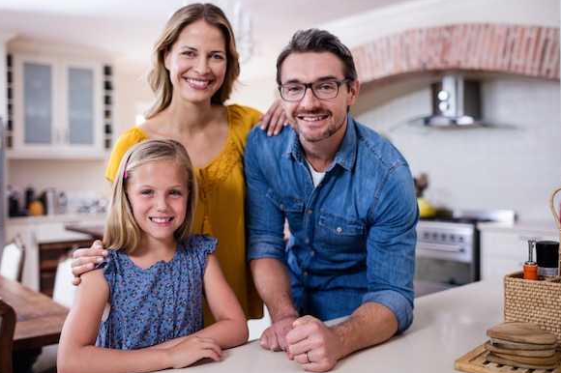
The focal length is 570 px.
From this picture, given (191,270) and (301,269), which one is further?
(301,269)

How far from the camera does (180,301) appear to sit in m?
1.50

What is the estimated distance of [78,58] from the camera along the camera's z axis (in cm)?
615

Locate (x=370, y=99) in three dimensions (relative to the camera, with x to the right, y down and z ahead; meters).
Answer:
(0.92, -0.89, 5.78)

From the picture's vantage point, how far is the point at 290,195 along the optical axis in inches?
69.7

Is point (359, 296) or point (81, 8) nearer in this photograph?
point (359, 296)

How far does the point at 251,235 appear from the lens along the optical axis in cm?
182

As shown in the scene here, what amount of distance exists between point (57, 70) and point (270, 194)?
16.3 ft

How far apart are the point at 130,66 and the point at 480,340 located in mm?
6413

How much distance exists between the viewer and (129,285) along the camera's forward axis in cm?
142

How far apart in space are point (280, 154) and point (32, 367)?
5.47 feet

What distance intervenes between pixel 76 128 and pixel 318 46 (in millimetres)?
5121

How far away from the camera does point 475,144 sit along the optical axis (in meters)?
5.17

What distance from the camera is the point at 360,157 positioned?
1.66 m

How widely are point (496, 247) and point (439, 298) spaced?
2.79 metres

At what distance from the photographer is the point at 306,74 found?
5.09 feet

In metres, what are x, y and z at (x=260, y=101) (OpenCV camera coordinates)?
(-0.29, -1.23, 8.22)

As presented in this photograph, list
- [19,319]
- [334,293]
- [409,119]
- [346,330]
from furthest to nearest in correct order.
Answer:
1. [409,119]
2. [19,319]
3. [334,293]
4. [346,330]

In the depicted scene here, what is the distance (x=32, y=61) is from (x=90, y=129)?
0.91 metres

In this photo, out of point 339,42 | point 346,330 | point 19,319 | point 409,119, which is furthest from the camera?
point 409,119

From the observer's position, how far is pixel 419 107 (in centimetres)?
558

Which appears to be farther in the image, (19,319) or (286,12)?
(286,12)

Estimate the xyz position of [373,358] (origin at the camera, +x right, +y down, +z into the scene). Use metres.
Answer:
(0.21, 0.39, 1.29)
